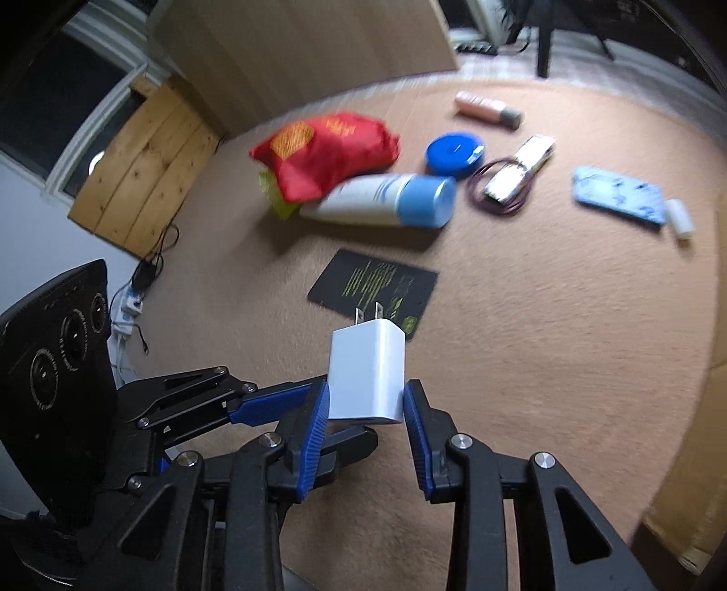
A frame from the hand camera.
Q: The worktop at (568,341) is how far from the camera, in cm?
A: 12.6cm
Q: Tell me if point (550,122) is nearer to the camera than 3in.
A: no
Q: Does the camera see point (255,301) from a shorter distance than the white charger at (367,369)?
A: no
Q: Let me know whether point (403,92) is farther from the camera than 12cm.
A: yes
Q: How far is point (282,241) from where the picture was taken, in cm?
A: 27.0cm
